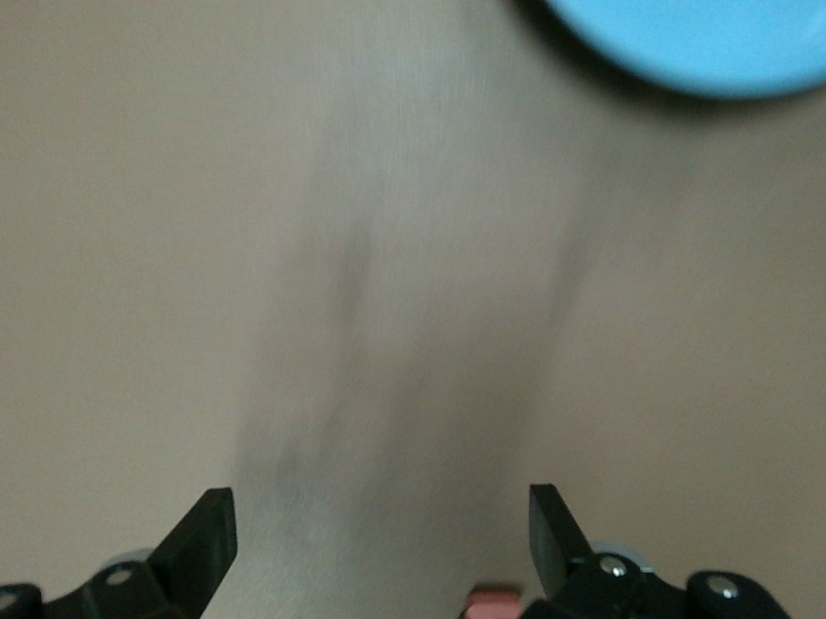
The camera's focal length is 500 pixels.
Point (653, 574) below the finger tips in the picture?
Yes.

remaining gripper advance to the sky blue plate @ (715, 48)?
It's 2.0 inches.

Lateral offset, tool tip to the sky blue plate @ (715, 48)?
5.1 inches right or so.

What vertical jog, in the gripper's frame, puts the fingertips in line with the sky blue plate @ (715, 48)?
6.3 inches up relative to the gripper axis.

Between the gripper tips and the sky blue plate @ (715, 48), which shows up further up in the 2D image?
In the 2D image, the sky blue plate @ (715, 48) appears further up.

